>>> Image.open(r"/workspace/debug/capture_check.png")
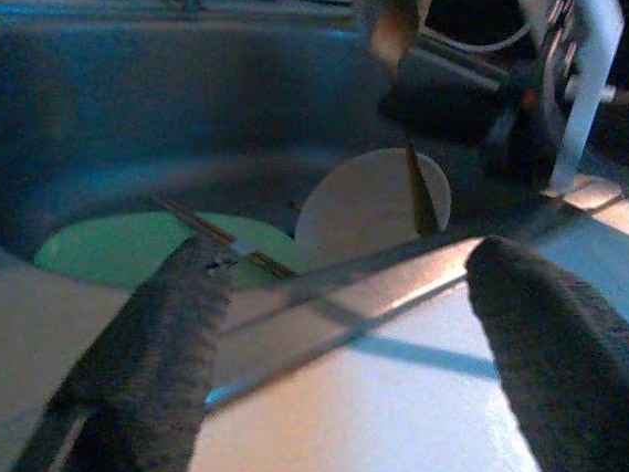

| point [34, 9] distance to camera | 37.9 centimeters. |
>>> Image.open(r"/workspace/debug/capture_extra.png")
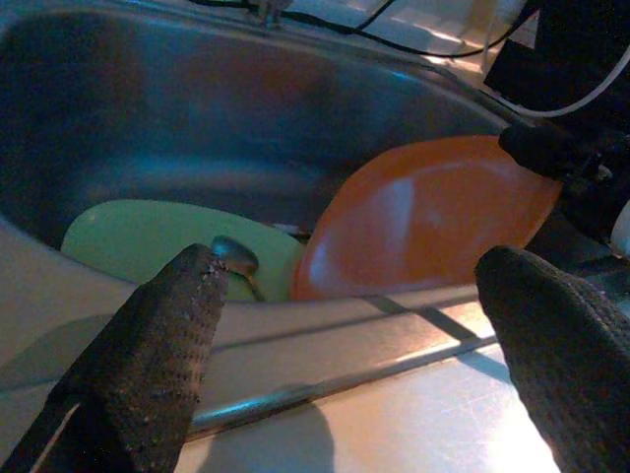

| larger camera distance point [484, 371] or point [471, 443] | Point [484, 371]. |
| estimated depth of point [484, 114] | 48.6 centimeters. |
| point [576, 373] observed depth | 6.7 centimeters. |
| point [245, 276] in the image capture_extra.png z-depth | 39.2 centimeters. |
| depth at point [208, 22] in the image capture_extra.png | 40.1 centimeters. |
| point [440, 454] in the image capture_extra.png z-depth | 12.2 centimeters. |
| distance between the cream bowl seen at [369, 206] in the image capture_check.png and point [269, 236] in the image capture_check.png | 11.3 centimeters. |
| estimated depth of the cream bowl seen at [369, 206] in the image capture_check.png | 46.1 centimeters. |
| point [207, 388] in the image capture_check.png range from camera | 7.8 centimeters. |
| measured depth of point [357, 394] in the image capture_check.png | 14.4 centimeters. |
